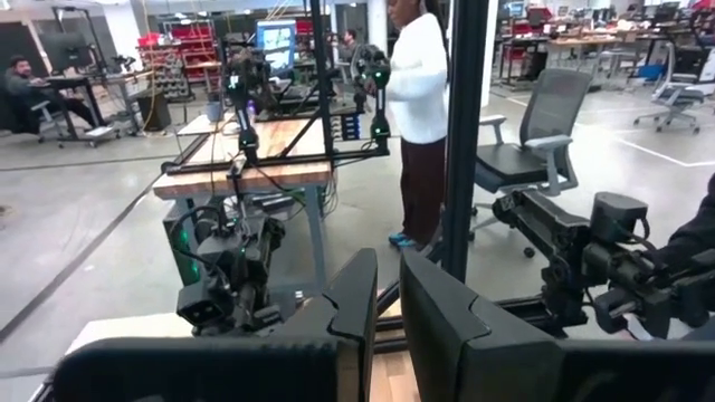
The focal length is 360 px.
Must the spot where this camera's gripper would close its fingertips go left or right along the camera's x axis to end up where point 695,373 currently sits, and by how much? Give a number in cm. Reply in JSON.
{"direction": "right", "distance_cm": 2.2}

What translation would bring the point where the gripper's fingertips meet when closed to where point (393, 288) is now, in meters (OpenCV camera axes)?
(0.049, 0.129, 0.526)

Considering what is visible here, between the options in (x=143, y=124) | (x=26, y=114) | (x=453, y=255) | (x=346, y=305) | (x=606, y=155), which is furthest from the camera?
(x=143, y=124)

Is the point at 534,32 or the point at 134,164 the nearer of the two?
the point at 134,164

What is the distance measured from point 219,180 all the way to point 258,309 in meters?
1.21

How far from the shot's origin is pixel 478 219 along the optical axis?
2656 millimetres

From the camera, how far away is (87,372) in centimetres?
3.5

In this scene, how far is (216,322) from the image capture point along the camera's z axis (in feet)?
1.52

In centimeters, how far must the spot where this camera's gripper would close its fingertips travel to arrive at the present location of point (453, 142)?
44.1

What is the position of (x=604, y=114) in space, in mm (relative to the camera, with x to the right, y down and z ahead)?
(3589, -1314, 5248)

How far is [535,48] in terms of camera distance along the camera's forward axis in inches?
225.24

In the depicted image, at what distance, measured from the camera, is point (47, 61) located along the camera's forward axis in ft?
15.61

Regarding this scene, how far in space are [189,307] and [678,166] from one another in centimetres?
457.6

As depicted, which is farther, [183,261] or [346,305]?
[183,261]

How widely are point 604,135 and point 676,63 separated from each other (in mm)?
1825

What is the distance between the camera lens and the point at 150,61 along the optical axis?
513.4cm

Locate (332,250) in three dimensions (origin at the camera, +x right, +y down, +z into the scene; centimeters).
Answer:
(-19.4, 32.7, 255.1)

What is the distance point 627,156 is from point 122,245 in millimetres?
4881

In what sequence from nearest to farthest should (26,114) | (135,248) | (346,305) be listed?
1. (346,305)
2. (135,248)
3. (26,114)

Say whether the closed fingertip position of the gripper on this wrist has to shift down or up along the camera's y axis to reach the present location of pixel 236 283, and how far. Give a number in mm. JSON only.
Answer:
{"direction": "down", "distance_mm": 87}

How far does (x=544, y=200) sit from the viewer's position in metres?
0.76

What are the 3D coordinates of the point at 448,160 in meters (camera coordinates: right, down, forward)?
(0.131, -0.065, 0.537)

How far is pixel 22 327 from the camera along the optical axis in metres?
2.03

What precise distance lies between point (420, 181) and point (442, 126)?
0.34 metres

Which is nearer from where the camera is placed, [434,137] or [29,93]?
[434,137]

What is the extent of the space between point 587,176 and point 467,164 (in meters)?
3.56

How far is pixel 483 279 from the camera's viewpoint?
214.8 centimetres
